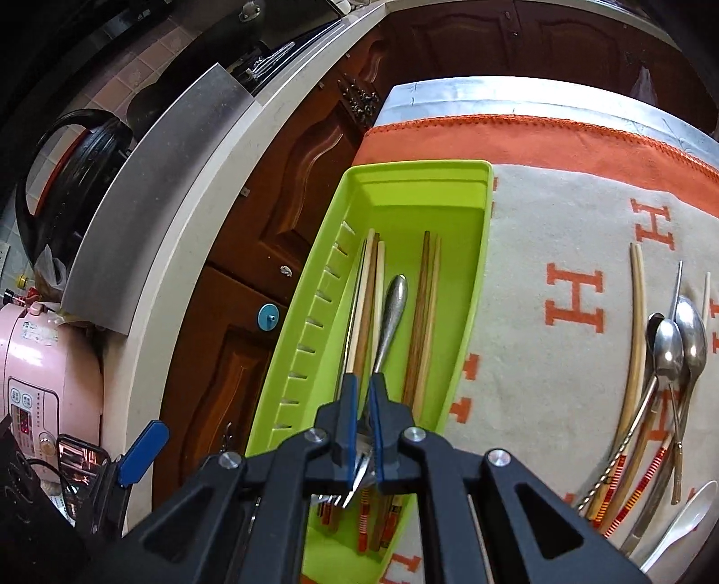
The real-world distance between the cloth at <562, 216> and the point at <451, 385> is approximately 6.2 inches.
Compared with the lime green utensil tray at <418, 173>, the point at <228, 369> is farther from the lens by 5.1 inches.
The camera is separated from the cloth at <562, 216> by 6.3 inches.
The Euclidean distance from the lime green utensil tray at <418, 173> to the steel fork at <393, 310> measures 4.1 inches.
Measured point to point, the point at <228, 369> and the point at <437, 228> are 11.3 inches apart.
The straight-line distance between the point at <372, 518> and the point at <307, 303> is 6.3 inches.
